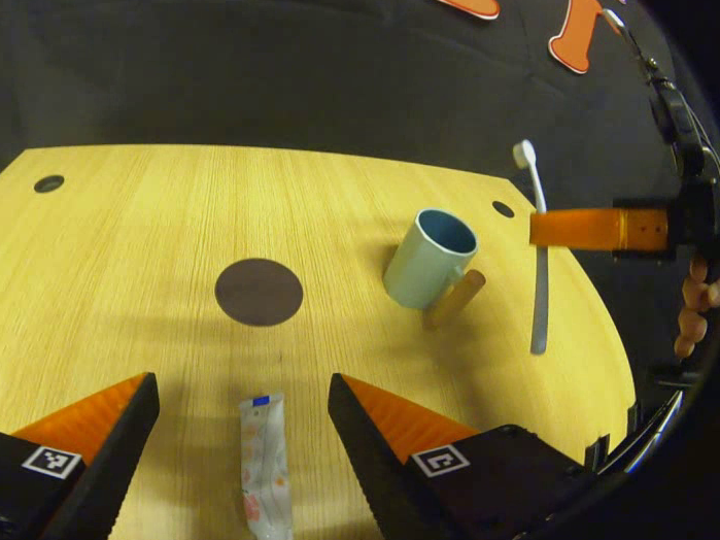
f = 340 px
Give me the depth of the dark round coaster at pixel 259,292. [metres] It's 0.294 m away.
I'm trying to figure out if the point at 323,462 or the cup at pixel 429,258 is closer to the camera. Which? The point at 323,462 is nearer the lens.
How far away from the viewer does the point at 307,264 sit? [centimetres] I'd say 33.8 cm.
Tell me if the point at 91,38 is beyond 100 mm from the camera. Yes.
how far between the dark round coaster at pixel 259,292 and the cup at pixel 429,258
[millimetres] Approximately 161 mm.
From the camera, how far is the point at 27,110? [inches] Close to 9.6 in.
